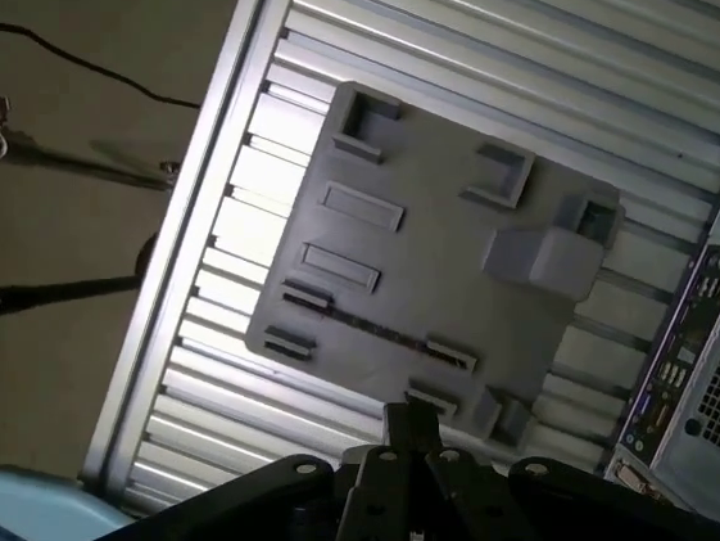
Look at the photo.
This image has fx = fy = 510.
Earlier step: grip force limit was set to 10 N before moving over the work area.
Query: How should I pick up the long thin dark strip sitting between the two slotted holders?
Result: Gently, by its edges
Query: What distance is the grey fixture plate at (430, 267) from the camera at in millimeters? Tell me briefly.
Result: The grey fixture plate at (430, 267) sits about 364 mm away.
Query: Is the point at (80, 363) or is the point at (381, 240) the farther one from the camera? Tell me briefly.
Result: The point at (80, 363) sits farther back.
Query: I want to know how far the point at (39, 521) is from the camera. In millimeters, please. Tell me briefly.
Result: Approximately 347 mm.
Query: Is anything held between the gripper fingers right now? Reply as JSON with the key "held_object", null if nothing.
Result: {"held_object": null}
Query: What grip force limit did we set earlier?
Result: The grip force limit was set to 10 N.
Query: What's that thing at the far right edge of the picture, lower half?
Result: It looks like part of a computer case with its row of ports showing.
